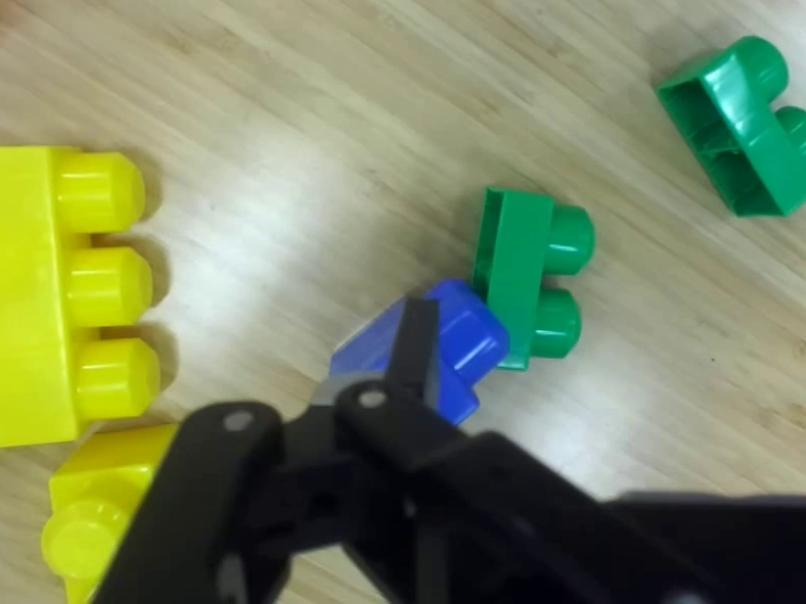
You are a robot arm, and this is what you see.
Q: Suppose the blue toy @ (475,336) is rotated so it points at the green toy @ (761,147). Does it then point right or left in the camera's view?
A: Right.
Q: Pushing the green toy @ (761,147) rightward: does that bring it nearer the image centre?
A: No.
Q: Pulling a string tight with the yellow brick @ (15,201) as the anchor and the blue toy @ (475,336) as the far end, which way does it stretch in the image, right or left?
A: Right.
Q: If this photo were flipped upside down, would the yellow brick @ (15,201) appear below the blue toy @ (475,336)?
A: Yes.
